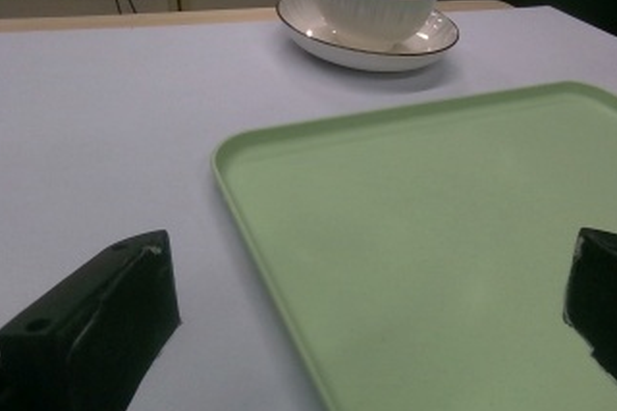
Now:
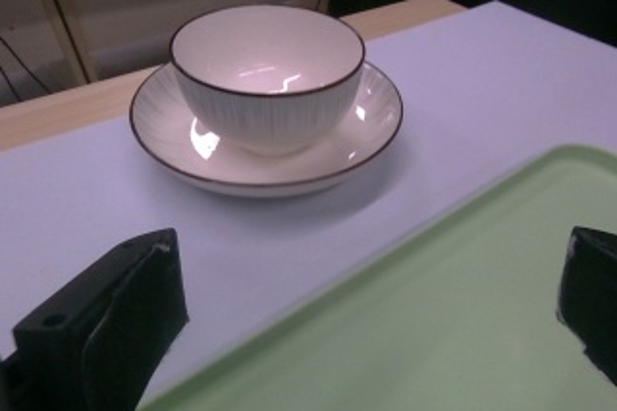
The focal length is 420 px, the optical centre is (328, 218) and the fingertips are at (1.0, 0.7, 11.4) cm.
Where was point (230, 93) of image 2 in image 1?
out of view
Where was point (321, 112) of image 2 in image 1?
[405, 15]
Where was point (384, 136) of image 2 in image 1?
[447, 42]
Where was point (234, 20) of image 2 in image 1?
out of view
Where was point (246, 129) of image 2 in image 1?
[356, 17]
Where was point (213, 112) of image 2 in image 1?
[338, 0]
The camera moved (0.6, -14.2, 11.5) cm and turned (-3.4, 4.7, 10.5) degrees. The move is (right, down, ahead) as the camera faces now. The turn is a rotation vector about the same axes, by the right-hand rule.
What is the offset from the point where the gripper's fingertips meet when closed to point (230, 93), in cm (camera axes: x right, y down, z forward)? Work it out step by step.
Same point in image 1: out of view, so can't triangulate
Estimated depth ≈ 21.1 cm
Right of the camera = (x − centre x) × depth / focal length = (230 − 328) × 21.1 / 420 = -4.9 cm
Down from the camera = (y − centre y) × depth / focal length = (93 − 218) × 21.1 / 420 = -6.3 cm
From the fingertips = (right, down, depth) − fingertips = (-4.9, -6.3, 21.1) − (1.0, 0.7, 11.4) = (-5.9, -7.0, 9.7) cm
Between the fingers? no
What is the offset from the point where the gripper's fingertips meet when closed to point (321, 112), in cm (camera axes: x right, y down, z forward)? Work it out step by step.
Same point in image 1: (405, 15)
Lens distortion: small
Corrected for the turn = (405, 15) rotated by (3.4, -4.7, -10.5) degrees = (331, -23)
Shift in y = -23 − 112 = -135 px
Pixels from centre = -23 − 218 = -241 px
Depth = (focal length × move down − pixels from centre × move ahead) / shift = (420 × (-14.2) − (-241) × 11.5) / (-135) = (-5964 − (-2771.5)) / (-135) = -3192.5 / (-135) = 23.6 cm
Right of the camera = (x − centre x) × depth / focal length = (321 − 328) × 23.6 / 420 = -0.4 cm
Down from the camera = (y − centre y) × depth / focal length = (112 − 218) × 23.6 / 420 = -6.0 cm
From the fingertips = (right, down, depth) − fingertips = (-0.4, -6.0, 23.6) − (1.0, 0.7, 11.4) = (-1.4, -6.7, 12.2) cm
Between the fingers? no
